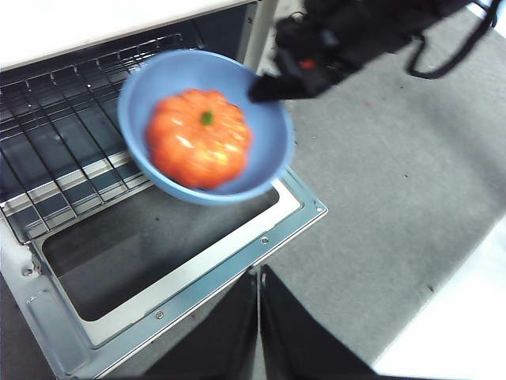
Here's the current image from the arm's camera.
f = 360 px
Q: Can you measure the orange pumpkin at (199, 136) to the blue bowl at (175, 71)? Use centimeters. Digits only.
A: 7.3
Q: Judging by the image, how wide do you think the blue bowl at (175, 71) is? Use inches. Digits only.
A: 5.6
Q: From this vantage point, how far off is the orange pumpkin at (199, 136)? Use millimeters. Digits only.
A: 297
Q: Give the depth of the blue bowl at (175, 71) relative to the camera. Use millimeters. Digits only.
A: 324
